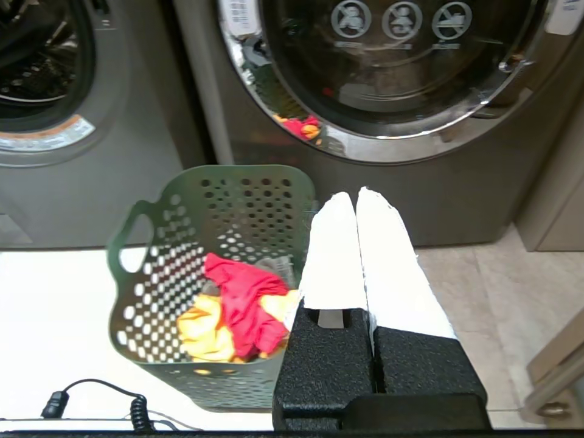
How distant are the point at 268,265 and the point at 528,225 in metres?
0.654

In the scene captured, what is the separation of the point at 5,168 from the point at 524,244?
1.207 meters

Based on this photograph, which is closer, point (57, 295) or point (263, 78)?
point (263, 78)

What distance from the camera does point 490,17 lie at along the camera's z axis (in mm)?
565

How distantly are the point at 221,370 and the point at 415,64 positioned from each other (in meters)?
0.557

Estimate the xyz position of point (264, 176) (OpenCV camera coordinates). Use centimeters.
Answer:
(-5.3, -8.3, 77.0)

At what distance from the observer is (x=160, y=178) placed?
0.881m

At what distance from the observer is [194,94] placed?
76.7cm

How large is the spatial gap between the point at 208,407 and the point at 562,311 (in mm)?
802

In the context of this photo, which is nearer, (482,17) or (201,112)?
(482,17)

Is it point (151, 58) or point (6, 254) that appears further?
point (6, 254)

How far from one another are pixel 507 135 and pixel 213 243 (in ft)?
2.124

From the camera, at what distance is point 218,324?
75.1 cm

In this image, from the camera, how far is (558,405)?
2.062 feet

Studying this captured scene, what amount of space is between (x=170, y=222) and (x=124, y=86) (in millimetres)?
257

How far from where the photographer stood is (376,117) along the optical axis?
2.313 ft

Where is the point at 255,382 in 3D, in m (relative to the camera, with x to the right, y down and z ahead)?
(-0.056, 0.251, 0.604)

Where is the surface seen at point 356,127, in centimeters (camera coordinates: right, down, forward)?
(11.7, -16.7, 70.7)

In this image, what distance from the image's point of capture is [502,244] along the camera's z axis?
979 millimetres

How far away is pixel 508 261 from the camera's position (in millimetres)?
949

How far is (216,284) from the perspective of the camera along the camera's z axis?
814 millimetres
